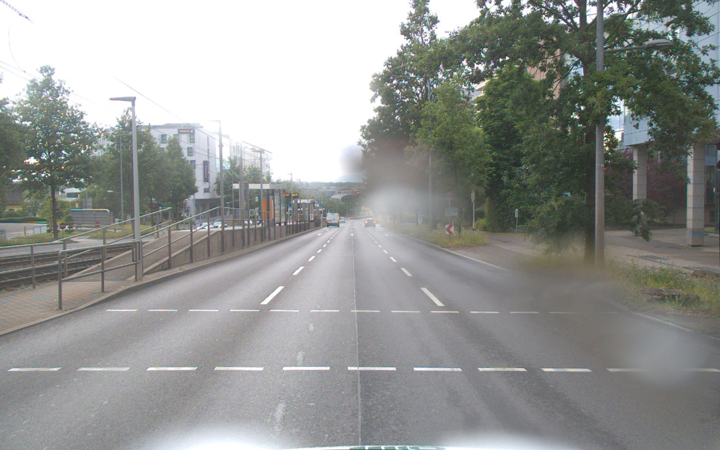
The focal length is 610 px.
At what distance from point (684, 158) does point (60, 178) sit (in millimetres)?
47368

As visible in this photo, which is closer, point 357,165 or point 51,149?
point 51,149

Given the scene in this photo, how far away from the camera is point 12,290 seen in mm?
14191

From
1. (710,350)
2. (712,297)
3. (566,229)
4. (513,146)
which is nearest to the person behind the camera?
(710,350)

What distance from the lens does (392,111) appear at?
43504 mm

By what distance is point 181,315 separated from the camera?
9.81 metres

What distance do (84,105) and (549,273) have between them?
4816 cm

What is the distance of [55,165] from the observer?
162 feet

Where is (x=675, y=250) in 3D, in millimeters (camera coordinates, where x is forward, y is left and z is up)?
(32607, -16694, -1494)

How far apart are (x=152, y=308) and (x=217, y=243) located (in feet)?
42.6

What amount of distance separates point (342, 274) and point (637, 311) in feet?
28.1

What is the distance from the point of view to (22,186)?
165 ft

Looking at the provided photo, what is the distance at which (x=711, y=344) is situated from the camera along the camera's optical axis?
25.9 feet

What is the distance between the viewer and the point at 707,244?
35687 millimetres

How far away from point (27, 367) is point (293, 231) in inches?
1859

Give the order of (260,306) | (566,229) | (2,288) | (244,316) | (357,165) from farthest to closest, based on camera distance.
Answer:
(357,165), (566,229), (2,288), (260,306), (244,316)

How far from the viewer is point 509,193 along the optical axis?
48196 mm

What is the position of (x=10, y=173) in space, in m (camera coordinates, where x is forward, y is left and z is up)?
(41.15, 24.18, 3.10)

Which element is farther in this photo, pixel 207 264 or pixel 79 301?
pixel 207 264

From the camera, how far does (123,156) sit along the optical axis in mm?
70333

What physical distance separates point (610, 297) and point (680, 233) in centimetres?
3612

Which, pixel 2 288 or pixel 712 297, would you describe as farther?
pixel 2 288

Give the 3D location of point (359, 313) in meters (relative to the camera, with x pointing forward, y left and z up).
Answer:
(10.24, 0.10, -1.48)
